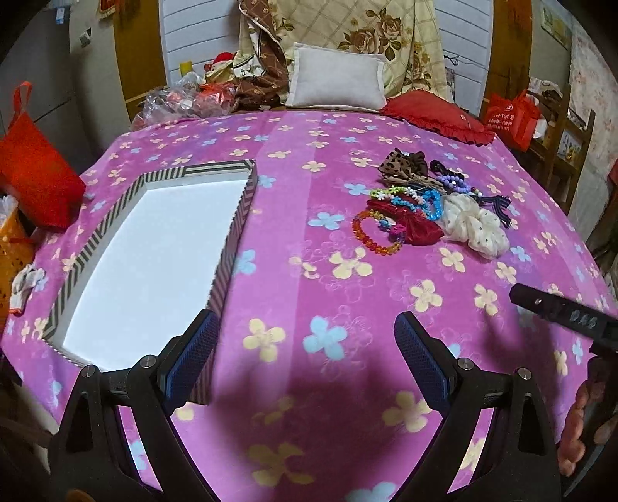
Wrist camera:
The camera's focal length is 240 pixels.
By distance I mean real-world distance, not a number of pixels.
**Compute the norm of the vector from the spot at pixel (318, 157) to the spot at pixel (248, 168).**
141 millimetres.

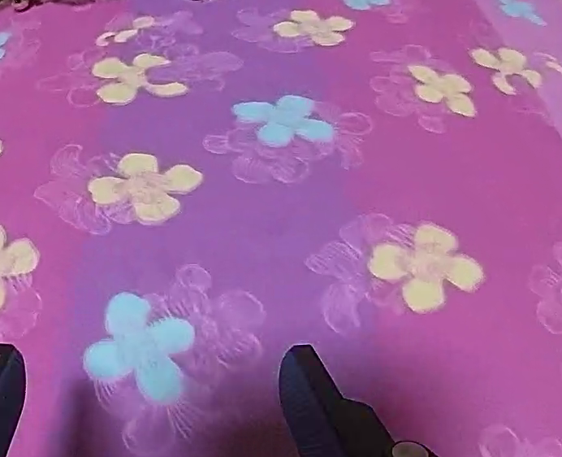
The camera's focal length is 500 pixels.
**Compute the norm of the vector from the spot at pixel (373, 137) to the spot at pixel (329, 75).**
47 millimetres.

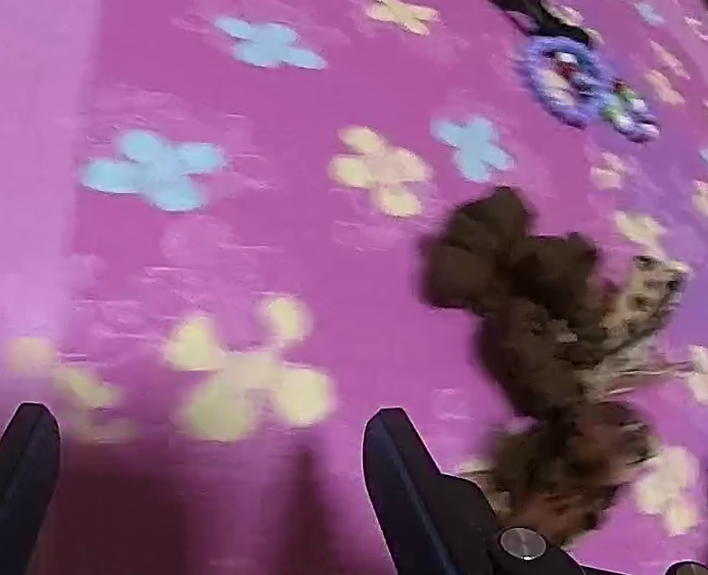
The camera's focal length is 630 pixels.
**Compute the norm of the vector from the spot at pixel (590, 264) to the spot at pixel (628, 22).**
391 millimetres.

